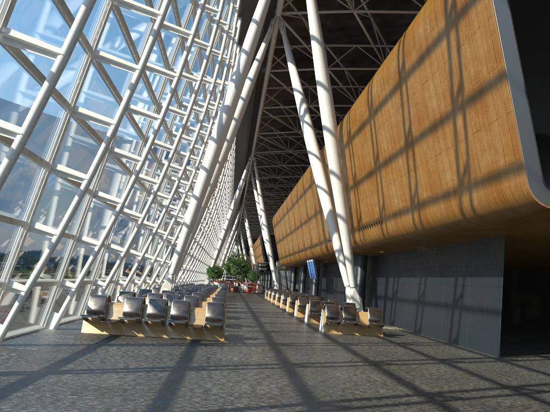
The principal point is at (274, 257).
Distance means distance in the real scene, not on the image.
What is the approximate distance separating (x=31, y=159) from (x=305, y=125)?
15.8m

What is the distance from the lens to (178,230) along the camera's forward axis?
2197cm

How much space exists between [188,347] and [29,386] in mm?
4119

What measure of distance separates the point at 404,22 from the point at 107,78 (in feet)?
80.8

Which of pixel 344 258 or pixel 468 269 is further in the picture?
pixel 344 258

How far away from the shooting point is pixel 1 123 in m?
5.87

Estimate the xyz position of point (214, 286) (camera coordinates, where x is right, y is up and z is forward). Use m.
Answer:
(-4.10, -1.96, 32.15)

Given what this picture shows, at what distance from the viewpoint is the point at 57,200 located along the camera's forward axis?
9495mm

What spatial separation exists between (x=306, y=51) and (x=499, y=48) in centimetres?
2597

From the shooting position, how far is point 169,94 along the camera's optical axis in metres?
11.4

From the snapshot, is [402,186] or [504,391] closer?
[504,391]

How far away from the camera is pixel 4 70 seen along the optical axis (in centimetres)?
635

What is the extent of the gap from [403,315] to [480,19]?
38.7ft

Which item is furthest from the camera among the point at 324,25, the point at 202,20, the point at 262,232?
the point at 262,232

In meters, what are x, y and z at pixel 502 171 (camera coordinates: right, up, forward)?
(4.17, 1.58, 8.69)

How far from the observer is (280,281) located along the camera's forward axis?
201 ft

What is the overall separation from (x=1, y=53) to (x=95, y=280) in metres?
8.41

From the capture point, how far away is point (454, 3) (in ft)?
30.5

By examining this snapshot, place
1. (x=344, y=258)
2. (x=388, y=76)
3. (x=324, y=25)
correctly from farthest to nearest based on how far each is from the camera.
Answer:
(x=324, y=25) > (x=344, y=258) > (x=388, y=76)

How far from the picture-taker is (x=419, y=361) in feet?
33.0

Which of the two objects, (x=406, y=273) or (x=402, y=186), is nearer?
(x=402, y=186)

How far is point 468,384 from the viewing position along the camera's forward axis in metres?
7.85

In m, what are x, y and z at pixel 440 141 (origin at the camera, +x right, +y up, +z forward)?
(3.77, 2.64, 10.78)
